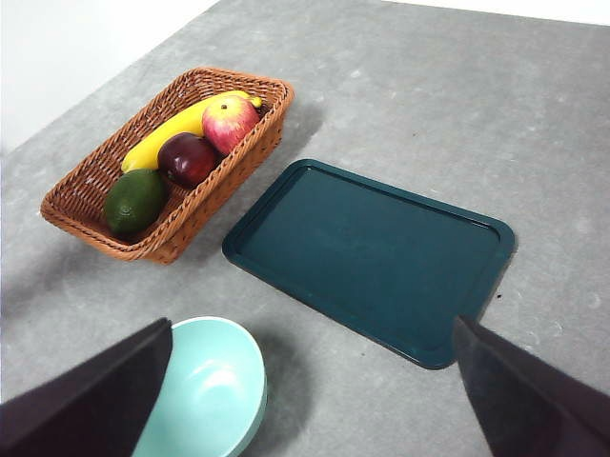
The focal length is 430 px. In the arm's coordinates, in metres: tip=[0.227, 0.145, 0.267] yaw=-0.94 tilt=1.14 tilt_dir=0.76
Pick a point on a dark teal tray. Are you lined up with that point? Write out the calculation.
Dark teal tray: at (373, 258)
Going straight down, the gripper lands: below the picture
Offset right in the picture: about 0.002 m
Offset up in the picture: about 0.203 m
Picture right, in the arm's axes = (cos(yaw), sin(yaw)) = (cos(-0.94), sin(-0.94)) = (0.590, -0.808)
Picture up, in the arm's axes = (-sin(yaw), cos(yaw)) = (0.808, 0.590)
Move = offset right * picture right + offset up * picture up = 0.002 * (0.590, -0.808) + 0.203 * (0.808, 0.590) = (0.165, 0.118) m
Goal = tip + move = (0.227, 0.145) + (0.165, 0.118) = (0.392, 0.263) m
Length of the move = sqrt(0.165^2 + 0.118^2) = 0.203 m
Lined up (within 0.02 m)? 0.203 >= 0.02, so no
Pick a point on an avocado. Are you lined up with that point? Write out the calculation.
Avocado: at (132, 200)
Going straight down, the gripper lands: below the picture
Offset right in the picture: about -0.247 m
Offset up in the picture: about 0.282 m
Picture right, in the arm's axes = (cos(yaw), sin(yaw)) = (cos(-0.94), sin(-0.94)) = (0.590, -0.808)
Picture up, in the arm's axes = (-sin(yaw), cos(yaw)) = (0.808, 0.590)
Move = offset right * picture right + offset up * picture up = -0.247 * (0.590, -0.808) + 0.282 * (0.808, 0.590) = (0.082, 0.366) m
Goal = tip + move = (0.227, 0.145) + (0.082, 0.366) = (0.309, 0.511) m
Length of the move = sqrt(0.082^2 + 0.366^2) = 0.375 m
Lined up (within 0.02 m)? 0.375 >= 0.02, so no
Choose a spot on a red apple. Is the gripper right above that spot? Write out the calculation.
Red apple: at (229, 122)
Going straight down, the gripper lands: below the picture
Offset right in the picture: about -0.139 m
Offset up in the picture: about 0.366 m
Picture right, in the arm's axes = (cos(yaw), sin(yaw)) = (cos(-0.94), sin(-0.94)) = (0.590, -0.808)
Picture up, in the arm's axes = (-sin(yaw), cos(yaw)) = (0.808, 0.590)
Move = offset right * picture right + offset up * picture up = -0.139 * (0.590, -0.808) + 0.366 * (0.808, 0.590) = (0.214, 0.328) m
Goal = tip + move = (0.227, 0.145) + (0.214, 0.328) = (0.441, 0.473) m
Length of the move = sqrt(0.214^2 + 0.328^2) = 0.392 m
Lined up (within 0.02 m)? 0.392 >= 0.02, so no
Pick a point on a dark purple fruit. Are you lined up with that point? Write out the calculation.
Dark purple fruit: at (189, 158)
Going straight down, the gripper lands: below the picture
Offset right in the picture: about -0.186 m
Offset up in the picture: about 0.328 m
Picture right, in the arm's axes = (cos(yaw), sin(yaw)) = (cos(-0.94), sin(-0.94)) = (0.590, -0.808)
Picture up, in the arm's axes = (-sin(yaw), cos(yaw)) = (0.808, 0.590)
Move = offset right * picture right + offset up * picture up = -0.186 * (0.590, -0.808) + 0.328 * (0.808, 0.590) = (0.155, 0.344) m
Goal = tip + move = (0.227, 0.145) + (0.155, 0.344) = (0.382, 0.489) m
Length of the move = sqrt(0.155^2 + 0.344^2) = 0.377 m
Lined up (within 0.02 m)? 0.377 >= 0.02, so no
